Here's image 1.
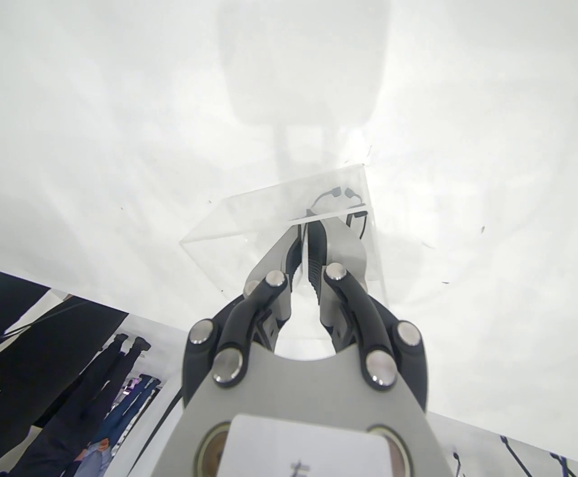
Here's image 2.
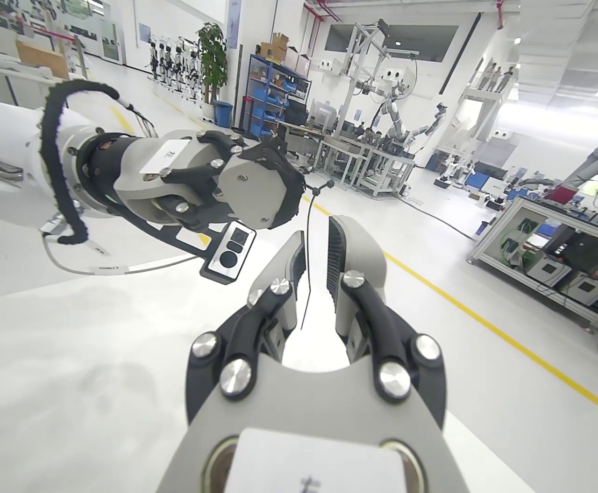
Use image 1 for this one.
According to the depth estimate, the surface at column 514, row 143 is three inches from the camera.
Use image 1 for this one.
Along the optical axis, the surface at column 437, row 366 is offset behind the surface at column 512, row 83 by five inches.
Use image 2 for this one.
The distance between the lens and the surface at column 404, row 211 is one hundred forty-seven inches.
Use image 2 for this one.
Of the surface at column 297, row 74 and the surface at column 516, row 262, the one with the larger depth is the surface at column 297, row 74.
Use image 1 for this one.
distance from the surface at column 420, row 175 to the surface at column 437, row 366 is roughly eight inches
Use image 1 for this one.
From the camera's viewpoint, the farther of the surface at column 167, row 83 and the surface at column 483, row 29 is the surface at column 167, row 83.
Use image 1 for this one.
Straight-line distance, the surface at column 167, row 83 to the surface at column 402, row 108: four inches.
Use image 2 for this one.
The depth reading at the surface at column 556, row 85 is one hundred seventy-two inches.
